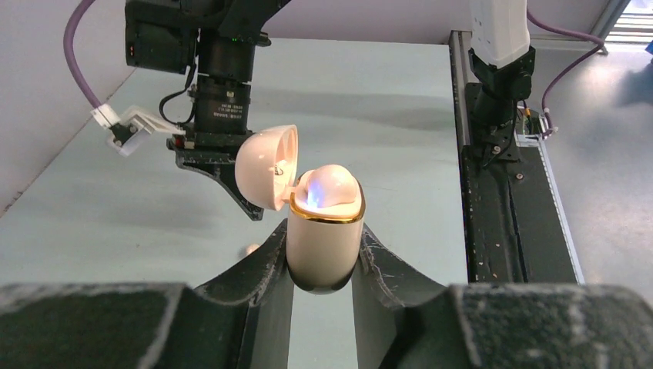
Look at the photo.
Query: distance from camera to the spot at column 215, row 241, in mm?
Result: 470 mm
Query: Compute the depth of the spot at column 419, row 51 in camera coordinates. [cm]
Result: 74.3 cm
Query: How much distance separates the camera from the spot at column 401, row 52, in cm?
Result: 74.4 cm
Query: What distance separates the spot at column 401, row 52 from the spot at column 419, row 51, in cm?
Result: 4.0 cm
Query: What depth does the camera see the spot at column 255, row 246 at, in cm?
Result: 44.9 cm
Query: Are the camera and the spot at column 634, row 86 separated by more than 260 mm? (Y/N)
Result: Y
